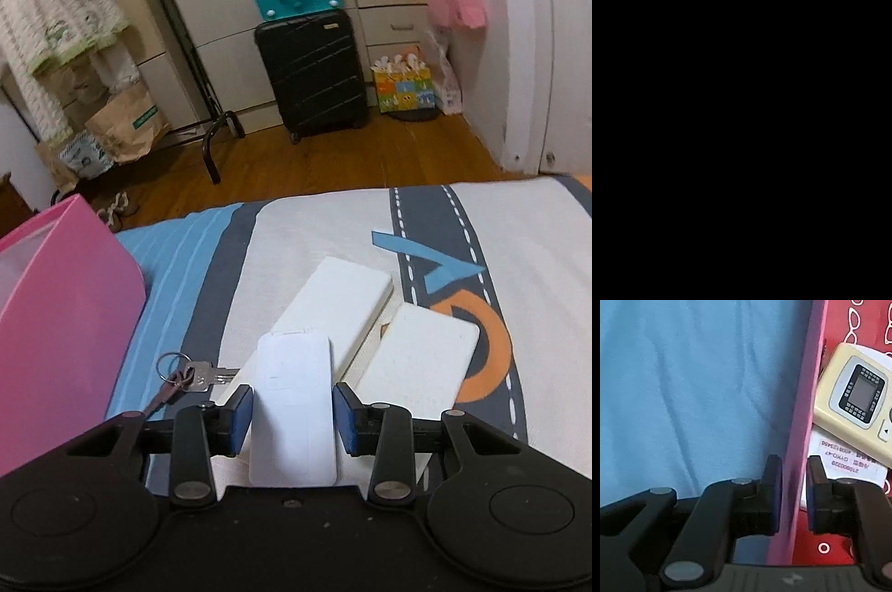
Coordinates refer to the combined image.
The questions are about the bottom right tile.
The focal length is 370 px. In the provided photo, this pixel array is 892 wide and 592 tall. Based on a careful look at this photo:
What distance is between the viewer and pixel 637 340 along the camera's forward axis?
0.862 ft

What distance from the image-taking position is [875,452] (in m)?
0.201

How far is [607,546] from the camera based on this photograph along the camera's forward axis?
72 mm

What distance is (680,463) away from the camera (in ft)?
0.763

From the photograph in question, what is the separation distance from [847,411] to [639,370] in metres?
0.147

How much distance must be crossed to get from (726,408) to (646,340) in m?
0.083

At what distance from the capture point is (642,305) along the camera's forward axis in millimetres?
275

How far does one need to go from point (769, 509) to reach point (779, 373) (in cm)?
17.6

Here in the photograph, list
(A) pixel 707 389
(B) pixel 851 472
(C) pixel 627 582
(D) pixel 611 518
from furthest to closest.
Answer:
(A) pixel 707 389 → (B) pixel 851 472 → (D) pixel 611 518 → (C) pixel 627 582

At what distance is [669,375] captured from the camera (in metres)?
0.254

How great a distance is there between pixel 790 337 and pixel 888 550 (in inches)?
9.01

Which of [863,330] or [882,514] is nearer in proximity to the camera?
[882,514]

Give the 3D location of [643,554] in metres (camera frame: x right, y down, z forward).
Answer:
(-0.022, 0.024, 0.077)

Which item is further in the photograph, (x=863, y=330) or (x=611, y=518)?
(x=863, y=330)

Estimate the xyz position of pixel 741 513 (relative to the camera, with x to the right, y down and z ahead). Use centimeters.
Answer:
(-0.1, 1.8, 9.7)

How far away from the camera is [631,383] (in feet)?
0.820

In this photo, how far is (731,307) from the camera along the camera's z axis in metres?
0.279
